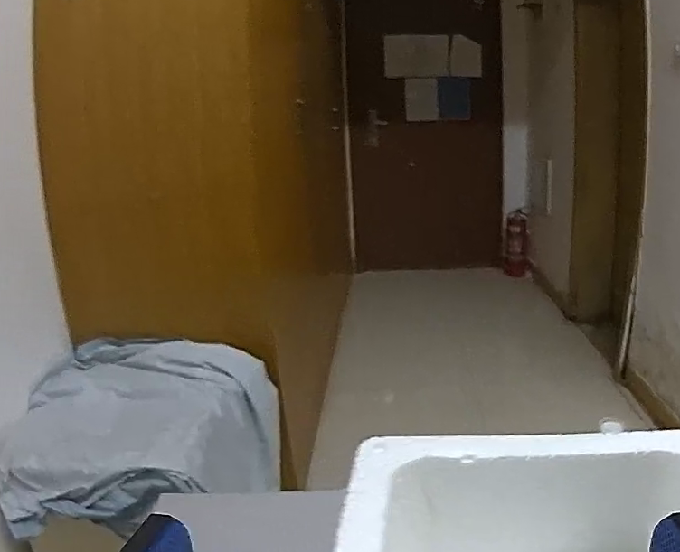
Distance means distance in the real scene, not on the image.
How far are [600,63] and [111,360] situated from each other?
241.2cm

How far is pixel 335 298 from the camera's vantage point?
2.72 m

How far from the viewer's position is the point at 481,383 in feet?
7.15

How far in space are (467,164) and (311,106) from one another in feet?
5.88

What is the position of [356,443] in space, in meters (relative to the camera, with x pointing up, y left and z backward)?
(-0.572, -0.051, -1.851)

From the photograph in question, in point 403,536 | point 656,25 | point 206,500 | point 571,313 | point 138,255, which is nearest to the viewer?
point 403,536

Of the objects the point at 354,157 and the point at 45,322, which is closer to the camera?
the point at 45,322

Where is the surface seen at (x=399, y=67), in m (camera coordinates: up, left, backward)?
(1.394, -0.354, -3.505)

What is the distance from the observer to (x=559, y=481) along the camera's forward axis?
22.8 centimetres

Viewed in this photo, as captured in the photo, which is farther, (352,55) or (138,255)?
(352,55)

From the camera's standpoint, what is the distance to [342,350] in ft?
8.57

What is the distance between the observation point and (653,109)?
169.5 cm

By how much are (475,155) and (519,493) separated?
3.59m

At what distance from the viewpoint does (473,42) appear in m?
3.40

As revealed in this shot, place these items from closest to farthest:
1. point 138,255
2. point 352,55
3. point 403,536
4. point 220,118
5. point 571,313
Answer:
point 403,536 → point 220,118 → point 138,255 → point 571,313 → point 352,55

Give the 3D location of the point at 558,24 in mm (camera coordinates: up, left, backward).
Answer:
(1399, -1112, -2629)

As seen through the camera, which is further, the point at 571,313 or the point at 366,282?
the point at 366,282

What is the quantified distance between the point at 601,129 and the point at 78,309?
7.731 feet

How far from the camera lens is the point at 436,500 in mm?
241

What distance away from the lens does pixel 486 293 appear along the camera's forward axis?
329.2cm

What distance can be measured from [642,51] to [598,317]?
1.45m

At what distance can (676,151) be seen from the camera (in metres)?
1.56

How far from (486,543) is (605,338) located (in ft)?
8.29
